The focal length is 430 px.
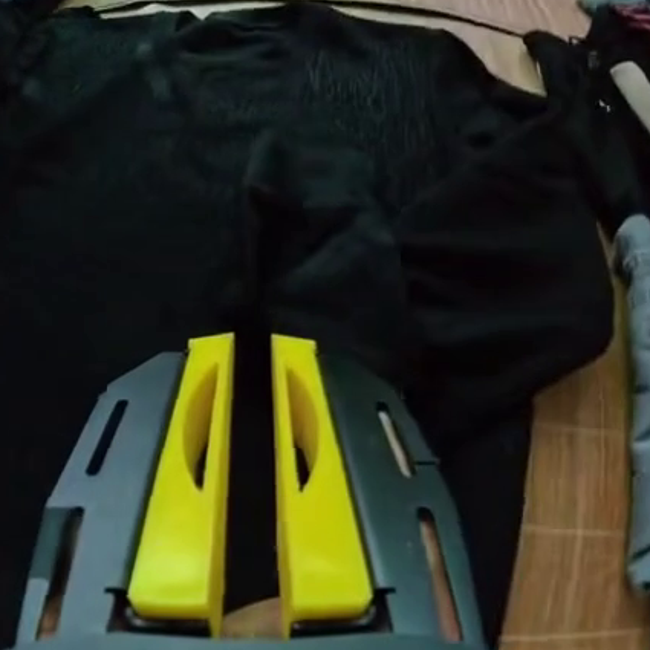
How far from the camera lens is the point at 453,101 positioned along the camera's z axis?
31.7 centimetres

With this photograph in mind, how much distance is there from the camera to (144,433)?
81mm

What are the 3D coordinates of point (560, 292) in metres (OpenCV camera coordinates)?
(0.145, -0.021, 0.245)

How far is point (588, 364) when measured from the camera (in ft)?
0.768

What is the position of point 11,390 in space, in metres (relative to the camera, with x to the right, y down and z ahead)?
(-0.195, 0.039, 0.218)

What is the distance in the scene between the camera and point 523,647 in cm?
17.2

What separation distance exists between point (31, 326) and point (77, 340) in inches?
1.57

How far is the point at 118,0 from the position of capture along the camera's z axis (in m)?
0.405

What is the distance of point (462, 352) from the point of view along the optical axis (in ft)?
0.734

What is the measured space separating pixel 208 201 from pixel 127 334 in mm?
105

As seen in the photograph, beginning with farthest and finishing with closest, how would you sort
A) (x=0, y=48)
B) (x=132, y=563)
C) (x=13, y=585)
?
(x=0, y=48), (x=13, y=585), (x=132, y=563)

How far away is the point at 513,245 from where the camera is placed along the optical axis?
25.3 centimetres

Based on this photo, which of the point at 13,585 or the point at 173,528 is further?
the point at 13,585

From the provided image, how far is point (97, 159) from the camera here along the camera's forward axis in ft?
0.946

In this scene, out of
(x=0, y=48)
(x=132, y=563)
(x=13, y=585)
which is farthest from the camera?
(x=0, y=48)

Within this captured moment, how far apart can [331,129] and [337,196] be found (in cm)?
7.2

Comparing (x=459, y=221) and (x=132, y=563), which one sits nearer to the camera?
(x=132, y=563)

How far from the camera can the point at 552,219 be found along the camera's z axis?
269mm

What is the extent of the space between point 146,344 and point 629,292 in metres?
0.314

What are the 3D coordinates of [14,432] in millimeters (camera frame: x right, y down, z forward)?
(-187, 63, 208)

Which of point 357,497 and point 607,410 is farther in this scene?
point 607,410

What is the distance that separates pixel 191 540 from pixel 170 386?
0.041 metres
